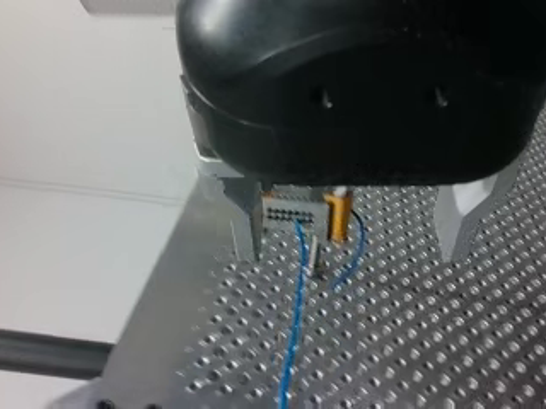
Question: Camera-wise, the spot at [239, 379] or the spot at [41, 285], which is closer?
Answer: The spot at [239, 379]

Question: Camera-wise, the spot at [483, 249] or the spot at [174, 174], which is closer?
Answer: The spot at [483, 249]

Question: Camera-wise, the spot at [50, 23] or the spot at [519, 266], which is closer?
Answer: The spot at [519, 266]

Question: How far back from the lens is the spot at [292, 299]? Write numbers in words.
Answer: Four hundred twenty millimetres

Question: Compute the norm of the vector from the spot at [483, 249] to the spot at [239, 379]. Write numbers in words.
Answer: Two hundred seventy-six millimetres

